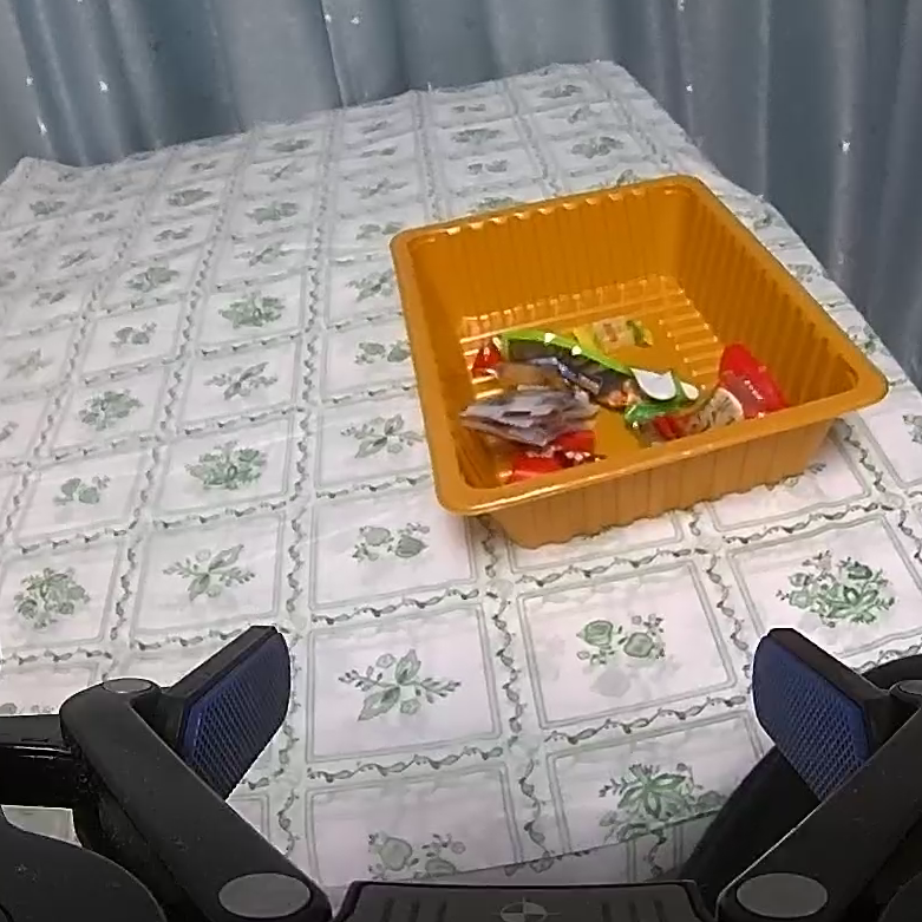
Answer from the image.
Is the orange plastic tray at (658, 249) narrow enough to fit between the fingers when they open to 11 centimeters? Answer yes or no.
No

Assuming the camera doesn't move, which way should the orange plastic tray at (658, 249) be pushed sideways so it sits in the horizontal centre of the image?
Left

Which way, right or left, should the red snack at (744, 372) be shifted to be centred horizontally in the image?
Left

